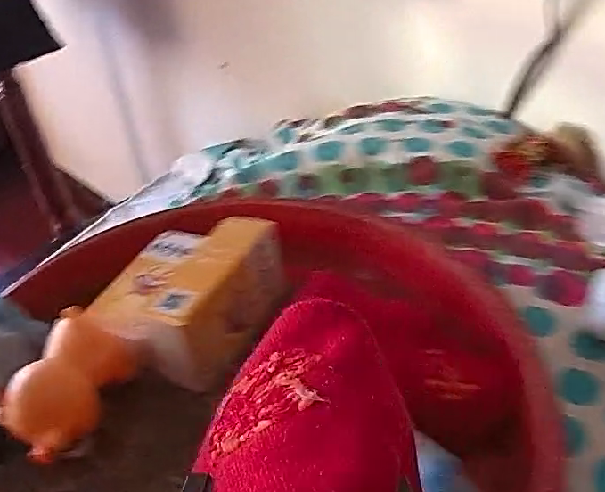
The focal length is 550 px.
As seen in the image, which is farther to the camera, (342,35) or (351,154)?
(342,35)

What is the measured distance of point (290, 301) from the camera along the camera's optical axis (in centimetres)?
32.6

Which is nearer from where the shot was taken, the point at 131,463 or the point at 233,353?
the point at 131,463

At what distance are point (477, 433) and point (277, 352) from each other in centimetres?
15.0

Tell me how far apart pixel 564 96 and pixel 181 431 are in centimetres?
38.7

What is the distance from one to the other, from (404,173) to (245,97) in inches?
16.70

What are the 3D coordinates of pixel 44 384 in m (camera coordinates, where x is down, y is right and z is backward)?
(0.063, -0.125, -0.239)

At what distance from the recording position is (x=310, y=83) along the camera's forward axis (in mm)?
651

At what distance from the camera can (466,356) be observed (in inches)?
9.42

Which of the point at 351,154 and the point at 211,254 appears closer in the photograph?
the point at 211,254

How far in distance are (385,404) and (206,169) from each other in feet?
2.291

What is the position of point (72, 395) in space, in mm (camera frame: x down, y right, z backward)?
(68, -111, -240)

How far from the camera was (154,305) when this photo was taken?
26.1 cm

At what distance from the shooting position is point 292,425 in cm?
9.3

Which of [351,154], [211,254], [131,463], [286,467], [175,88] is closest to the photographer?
[286,467]

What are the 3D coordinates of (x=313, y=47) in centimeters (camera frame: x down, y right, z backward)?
(-23.5, 1.3, -61.9)

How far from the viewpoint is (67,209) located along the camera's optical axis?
1.149m

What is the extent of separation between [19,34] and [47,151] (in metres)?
0.315

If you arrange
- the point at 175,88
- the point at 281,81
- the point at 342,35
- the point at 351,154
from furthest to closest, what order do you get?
the point at 175,88 > the point at 281,81 > the point at 342,35 > the point at 351,154

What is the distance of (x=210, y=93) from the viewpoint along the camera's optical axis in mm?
840

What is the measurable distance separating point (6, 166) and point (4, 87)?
4.924 feet

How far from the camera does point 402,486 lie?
0.308 feet

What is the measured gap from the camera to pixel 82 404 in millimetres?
241
